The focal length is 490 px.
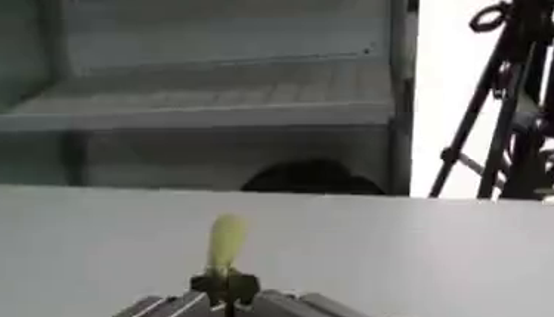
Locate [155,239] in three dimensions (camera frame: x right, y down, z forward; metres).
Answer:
(-0.104, 0.069, 0.407)

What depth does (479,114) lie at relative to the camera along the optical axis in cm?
119.5

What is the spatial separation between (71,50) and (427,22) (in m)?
0.953

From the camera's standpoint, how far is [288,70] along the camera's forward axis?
3.916 ft

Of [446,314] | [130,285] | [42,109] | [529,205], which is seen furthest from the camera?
[42,109]

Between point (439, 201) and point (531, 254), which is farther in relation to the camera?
point (439, 201)

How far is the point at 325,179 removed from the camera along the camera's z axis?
1.095 m

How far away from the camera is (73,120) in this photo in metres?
1.036

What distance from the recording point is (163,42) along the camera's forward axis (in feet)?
4.292

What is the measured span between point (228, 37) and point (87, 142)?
0.540m

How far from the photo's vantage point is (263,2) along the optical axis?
1228 mm

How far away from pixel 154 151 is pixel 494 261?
1163 mm

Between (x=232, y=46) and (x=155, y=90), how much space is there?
0.253 metres

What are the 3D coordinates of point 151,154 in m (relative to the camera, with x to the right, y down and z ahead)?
(-0.371, -0.013, 1.406)

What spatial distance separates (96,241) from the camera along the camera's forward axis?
1.347 ft

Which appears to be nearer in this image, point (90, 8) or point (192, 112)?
point (192, 112)

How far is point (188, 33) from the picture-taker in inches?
50.75

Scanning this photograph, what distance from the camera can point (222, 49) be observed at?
4.227 feet

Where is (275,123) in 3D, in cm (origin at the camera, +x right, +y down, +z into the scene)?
(-0.6, -6.7, 95.0)

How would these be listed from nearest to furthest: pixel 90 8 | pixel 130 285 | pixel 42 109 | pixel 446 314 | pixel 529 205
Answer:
pixel 446 314 → pixel 130 285 → pixel 529 205 → pixel 42 109 → pixel 90 8

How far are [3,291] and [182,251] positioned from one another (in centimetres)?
14.2

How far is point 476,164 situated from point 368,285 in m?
0.978

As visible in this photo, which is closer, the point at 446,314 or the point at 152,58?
the point at 446,314
